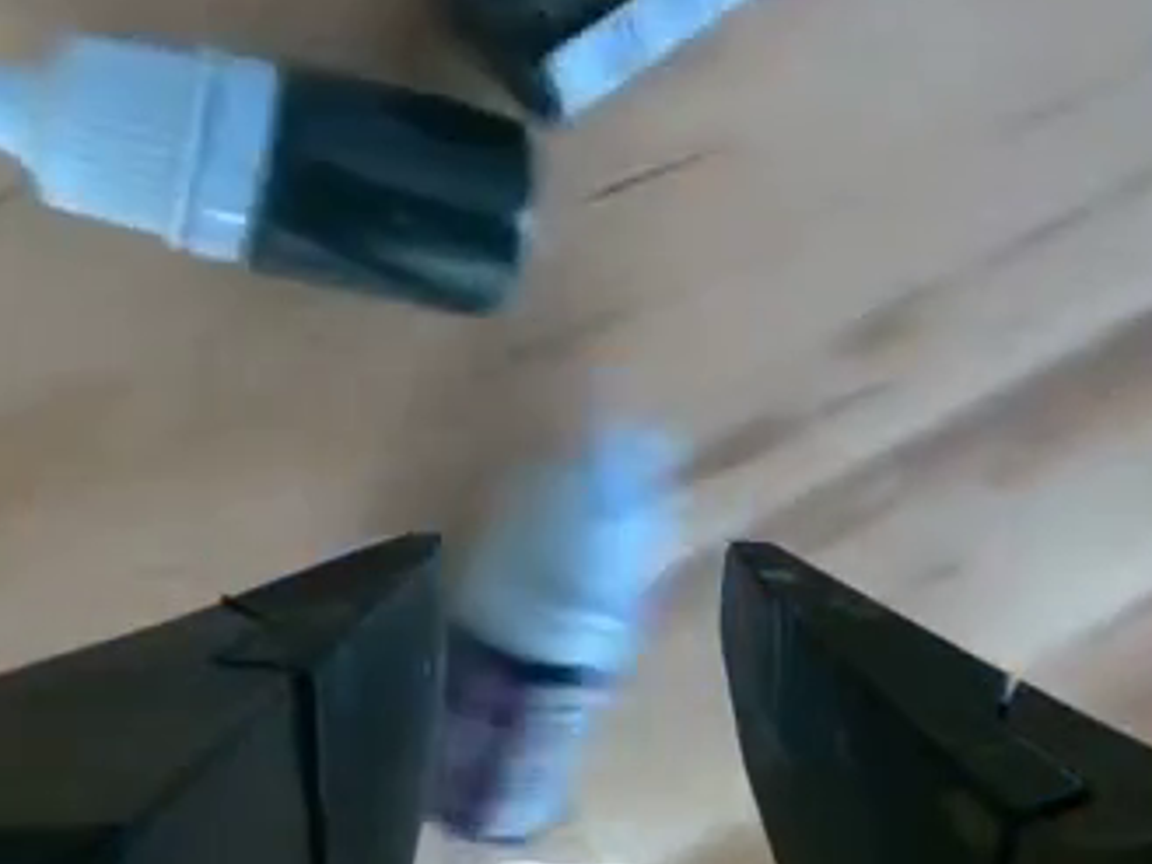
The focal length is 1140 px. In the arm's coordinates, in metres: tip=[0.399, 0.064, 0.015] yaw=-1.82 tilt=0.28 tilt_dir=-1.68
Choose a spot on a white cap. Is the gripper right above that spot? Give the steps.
White cap: at (540, 648)
Going straight down, the gripper lands at: (539, 512)
Gap right in the image: about -0.002 m
Gap up in the image: about -0.012 m
Image right, in the arm's axes = (cos(yaw), sin(yaw)) = (cos(-1.82), sin(-1.82)) = (-0.247, -0.969)
Image up, in the arm's axes = (-sin(yaw), cos(yaw)) = (0.969, -0.247)
Move = gap right * image right + gap up * image up = -0.002 * (-0.247, -0.969) + (-0.012) * (0.969, -0.247) = (-0.011, 0.005) m
Goal = tip + move = (0.399, 0.064) + (-0.011, 0.005) = (0.388, 0.069) m
Distance to move = sqrt((-0.011)^2 + 0.005^2) = 0.012 m
Lined up (within 0.02 m)? 0.012 < 0.02, so yes
